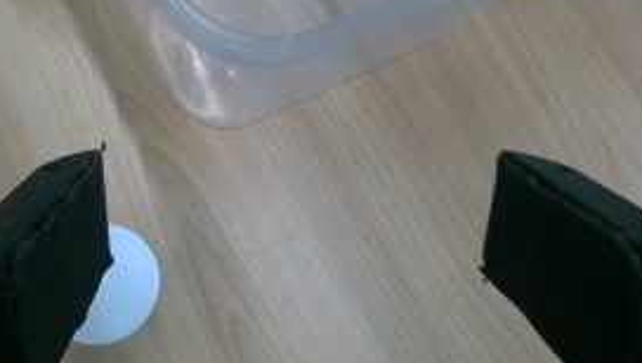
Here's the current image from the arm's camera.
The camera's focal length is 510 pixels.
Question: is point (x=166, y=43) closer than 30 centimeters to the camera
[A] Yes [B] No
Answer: [A] Yes

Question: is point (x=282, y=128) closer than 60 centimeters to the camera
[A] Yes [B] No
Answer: [A] Yes

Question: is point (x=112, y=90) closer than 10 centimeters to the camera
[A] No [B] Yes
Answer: [A] No

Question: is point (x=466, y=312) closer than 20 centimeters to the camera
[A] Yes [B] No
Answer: [B] No

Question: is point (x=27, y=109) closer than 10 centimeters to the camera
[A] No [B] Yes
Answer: [A] No

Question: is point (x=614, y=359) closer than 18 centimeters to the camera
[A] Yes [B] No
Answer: [A] Yes

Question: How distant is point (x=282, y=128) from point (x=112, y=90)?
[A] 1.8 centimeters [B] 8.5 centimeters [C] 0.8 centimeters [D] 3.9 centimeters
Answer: [B] 8.5 centimeters

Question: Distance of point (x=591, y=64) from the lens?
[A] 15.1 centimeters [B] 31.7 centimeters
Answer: [B] 31.7 centimeters

